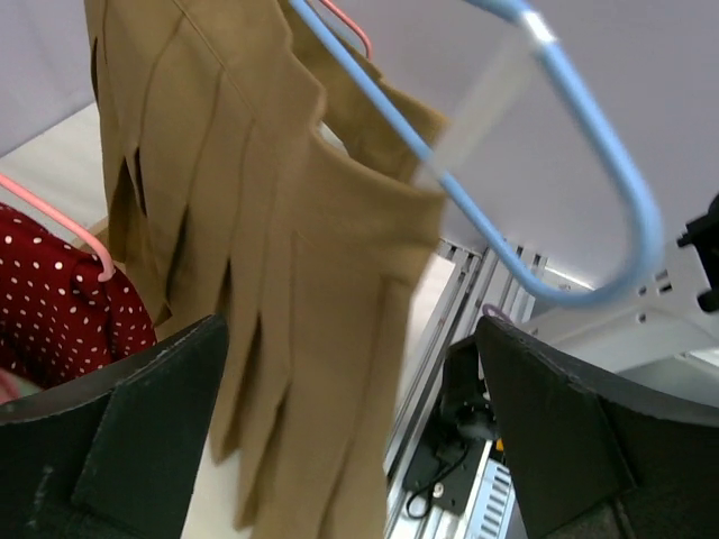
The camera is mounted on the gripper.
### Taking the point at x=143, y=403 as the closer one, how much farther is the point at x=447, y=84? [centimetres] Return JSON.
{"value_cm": 47.0}

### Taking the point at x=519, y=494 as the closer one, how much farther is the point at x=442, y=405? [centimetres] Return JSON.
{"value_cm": 32.1}

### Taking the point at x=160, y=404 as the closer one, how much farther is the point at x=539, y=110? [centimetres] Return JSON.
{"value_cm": 43.6}

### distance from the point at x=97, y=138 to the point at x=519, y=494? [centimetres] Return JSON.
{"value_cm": 84.5}

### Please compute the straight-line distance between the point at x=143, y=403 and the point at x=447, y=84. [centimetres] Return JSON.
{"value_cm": 55.8}

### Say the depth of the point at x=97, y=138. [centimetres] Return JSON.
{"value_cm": 73.5}

